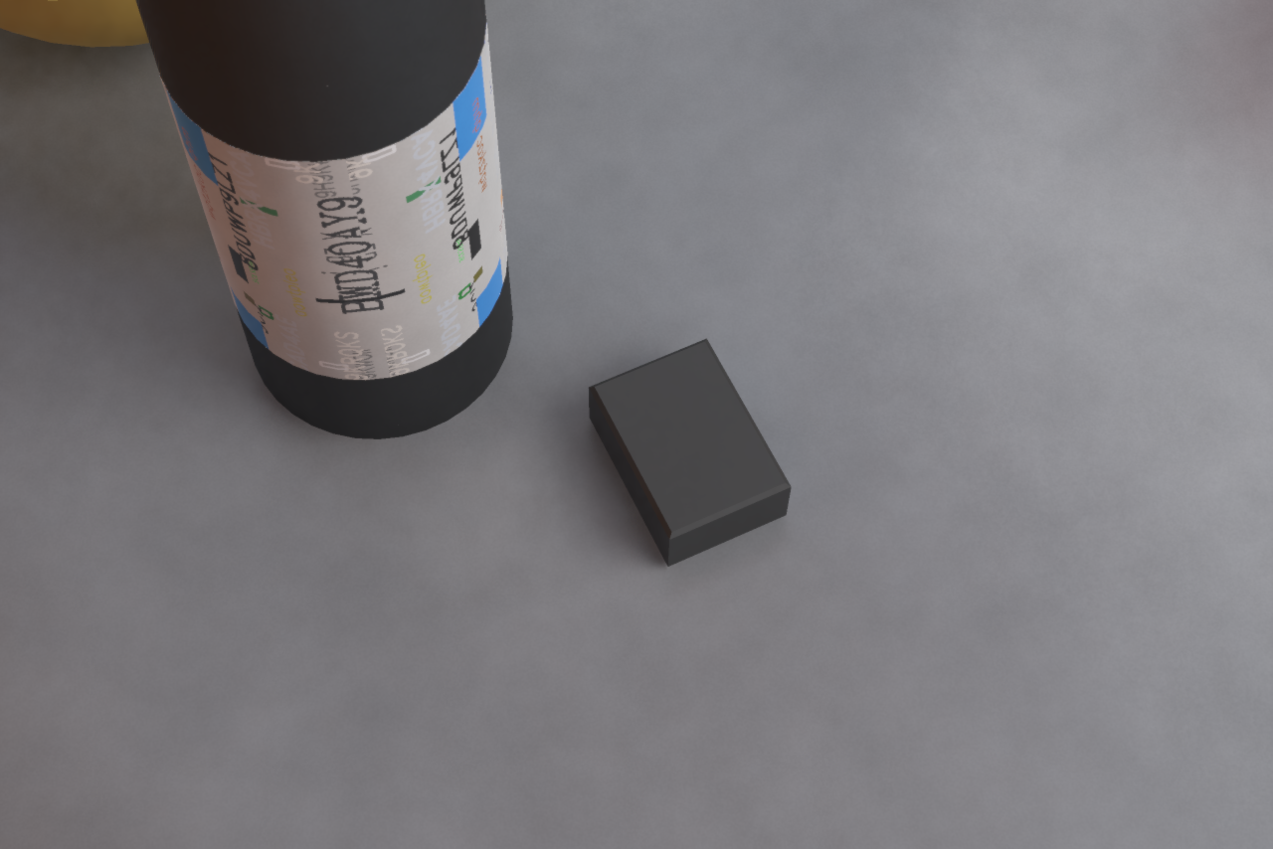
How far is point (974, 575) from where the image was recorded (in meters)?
0.63

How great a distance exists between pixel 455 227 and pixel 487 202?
18mm

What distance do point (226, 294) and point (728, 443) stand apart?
0.18 metres

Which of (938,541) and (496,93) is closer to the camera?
(938,541)

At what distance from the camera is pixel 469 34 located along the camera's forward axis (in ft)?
1.67

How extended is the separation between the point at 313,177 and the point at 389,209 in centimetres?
2.7

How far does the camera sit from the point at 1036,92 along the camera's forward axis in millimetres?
714

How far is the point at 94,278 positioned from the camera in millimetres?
675

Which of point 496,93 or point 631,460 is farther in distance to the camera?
point 496,93

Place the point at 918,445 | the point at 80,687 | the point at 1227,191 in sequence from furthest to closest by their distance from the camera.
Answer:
the point at 1227,191 → the point at 918,445 → the point at 80,687

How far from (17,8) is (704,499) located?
27.2cm

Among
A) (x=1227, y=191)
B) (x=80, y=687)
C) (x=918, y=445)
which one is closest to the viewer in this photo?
(x=80, y=687)

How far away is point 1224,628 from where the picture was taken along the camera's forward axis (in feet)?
2.03

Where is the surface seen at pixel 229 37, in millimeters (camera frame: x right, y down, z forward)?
(-95, -91, 468)

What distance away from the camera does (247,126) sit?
19.70 inches

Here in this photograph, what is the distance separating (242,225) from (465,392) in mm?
118

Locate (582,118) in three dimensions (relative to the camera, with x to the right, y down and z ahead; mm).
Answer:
(-19, -108, 707)

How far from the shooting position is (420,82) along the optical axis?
49.9 cm

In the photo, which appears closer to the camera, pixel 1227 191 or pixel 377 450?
pixel 377 450

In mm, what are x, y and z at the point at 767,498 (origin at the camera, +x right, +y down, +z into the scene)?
(40, 23, 615)

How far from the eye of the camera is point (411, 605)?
0.62m

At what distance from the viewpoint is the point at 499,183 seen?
593 mm

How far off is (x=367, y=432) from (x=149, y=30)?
0.18m
